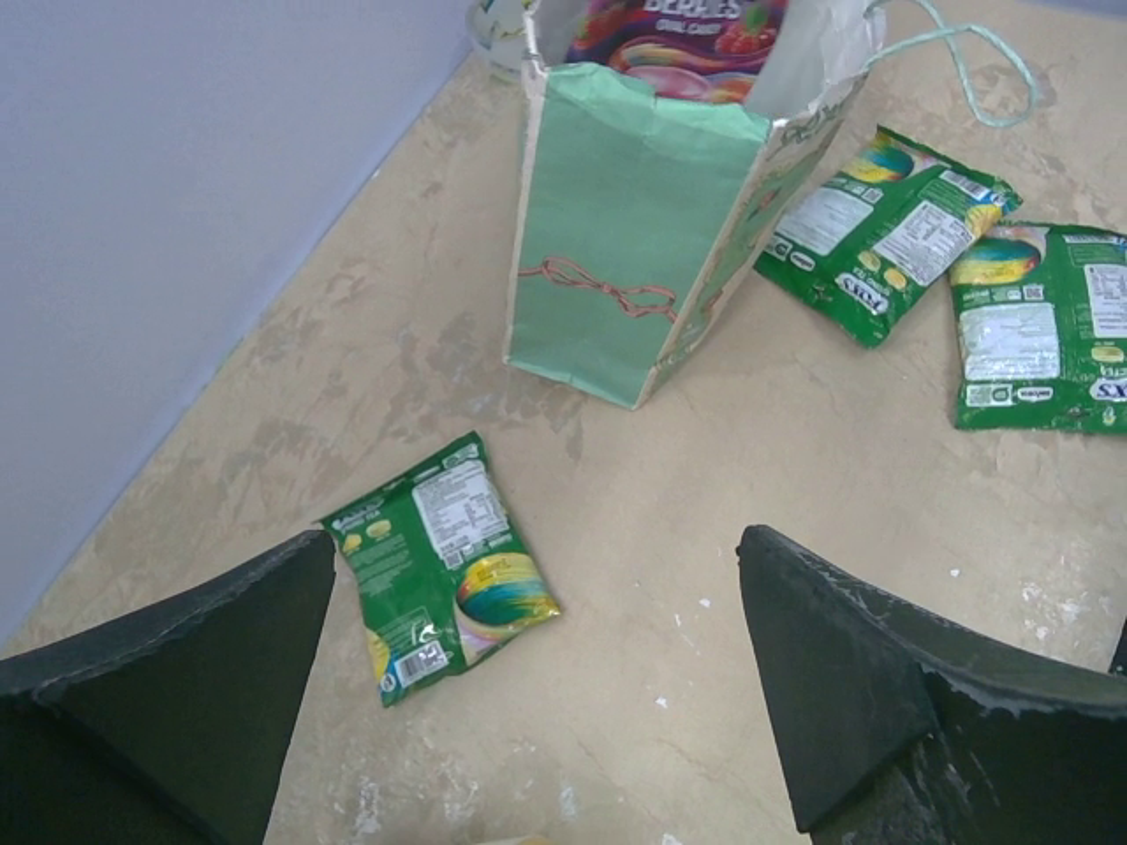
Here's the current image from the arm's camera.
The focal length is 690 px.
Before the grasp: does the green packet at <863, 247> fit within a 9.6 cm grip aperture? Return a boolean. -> false
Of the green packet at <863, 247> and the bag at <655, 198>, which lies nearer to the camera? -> the bag
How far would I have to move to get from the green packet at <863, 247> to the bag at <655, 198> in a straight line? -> roughly 24.1 cm
